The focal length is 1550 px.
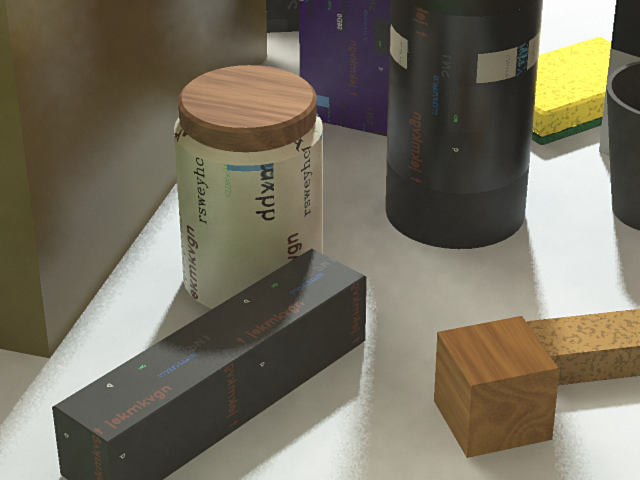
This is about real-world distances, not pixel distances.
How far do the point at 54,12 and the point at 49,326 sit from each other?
17.3 centimetres

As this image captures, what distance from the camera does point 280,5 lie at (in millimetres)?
1175

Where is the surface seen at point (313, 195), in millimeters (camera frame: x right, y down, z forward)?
(-4, -25, 854)

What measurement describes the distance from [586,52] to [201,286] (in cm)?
37.8

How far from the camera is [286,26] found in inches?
46.67

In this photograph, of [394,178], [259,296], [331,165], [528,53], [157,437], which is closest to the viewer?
[157,437]

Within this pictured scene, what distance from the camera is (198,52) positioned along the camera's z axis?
3.299ft

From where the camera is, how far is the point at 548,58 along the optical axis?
1094 mm

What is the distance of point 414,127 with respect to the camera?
906 mm

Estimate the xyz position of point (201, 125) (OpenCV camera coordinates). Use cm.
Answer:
(-6.3, -6.1, 81.8)

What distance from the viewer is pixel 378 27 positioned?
1012 mm

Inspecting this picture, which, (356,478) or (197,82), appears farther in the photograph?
(197,82)

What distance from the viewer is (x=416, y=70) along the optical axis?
885mm

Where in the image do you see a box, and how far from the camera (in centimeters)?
(212,373), 76.7 centimeters

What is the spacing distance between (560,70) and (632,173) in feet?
0.55

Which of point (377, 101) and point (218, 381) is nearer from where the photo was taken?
point (218, 381)

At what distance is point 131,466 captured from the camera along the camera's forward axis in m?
0.74

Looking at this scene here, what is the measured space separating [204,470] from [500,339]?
0.16 metres
